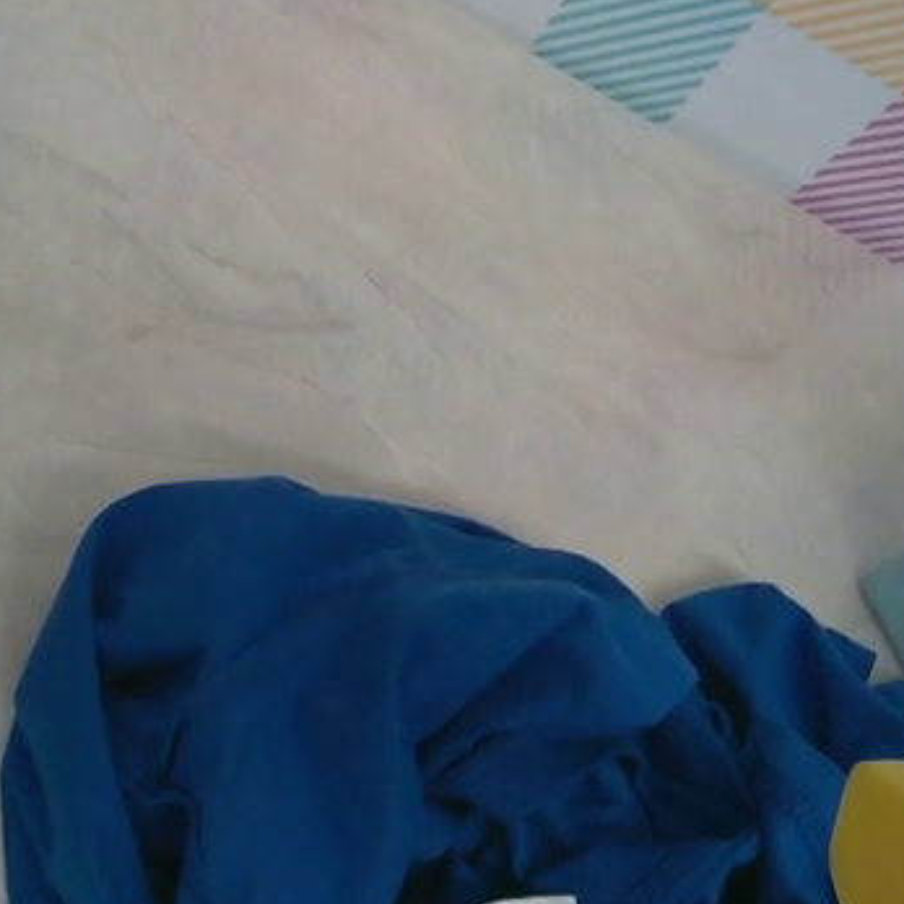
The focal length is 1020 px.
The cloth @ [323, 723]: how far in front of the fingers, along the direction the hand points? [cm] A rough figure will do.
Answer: Roughly 12cm
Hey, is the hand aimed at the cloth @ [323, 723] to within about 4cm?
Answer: No
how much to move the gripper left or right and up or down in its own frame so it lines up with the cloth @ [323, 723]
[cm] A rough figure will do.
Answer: Left by 1cm / down by 9cm
